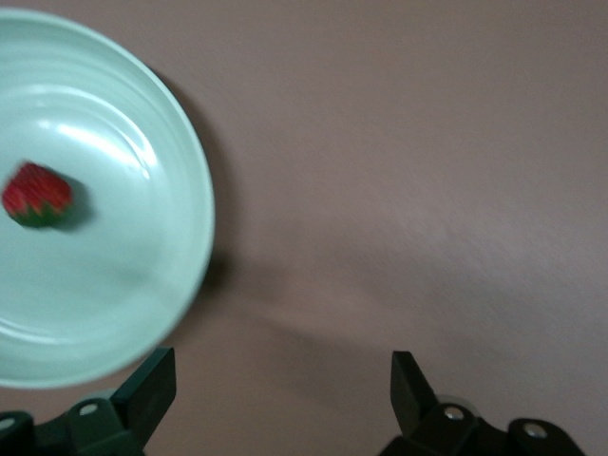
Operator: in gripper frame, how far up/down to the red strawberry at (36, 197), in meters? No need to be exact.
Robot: Move 0.08 m up.
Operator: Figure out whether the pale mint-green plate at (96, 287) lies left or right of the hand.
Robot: For the pale mint-green plate at (96, 287), it's left.
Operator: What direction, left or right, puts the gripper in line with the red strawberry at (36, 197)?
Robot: Going by the photo, left.
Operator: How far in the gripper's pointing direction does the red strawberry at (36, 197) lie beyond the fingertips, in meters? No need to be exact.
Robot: 0.03 m ahead.
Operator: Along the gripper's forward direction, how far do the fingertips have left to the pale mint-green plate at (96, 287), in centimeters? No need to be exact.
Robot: 6 cm more.
